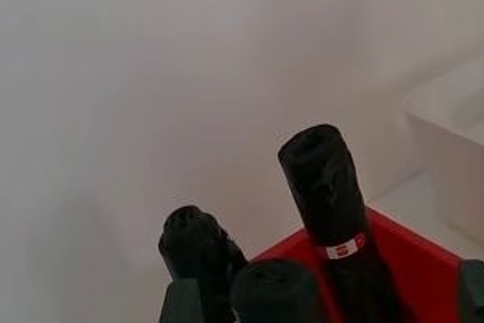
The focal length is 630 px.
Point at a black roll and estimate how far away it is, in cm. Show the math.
Location: (317, 160)
Opposite edges: (314, 244), (368, 223)
Size in the image = sqrt((368 - 314)^2 + (244 - 223)^2) = 58 px
Physical size ≈ 3.9 cm
Distance = focal length * physical size / size in the image = 630 * 3.9 / 58 = 42.4 cm
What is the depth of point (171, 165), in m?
0.533
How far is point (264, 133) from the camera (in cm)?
57.0
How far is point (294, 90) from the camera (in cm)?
57.6
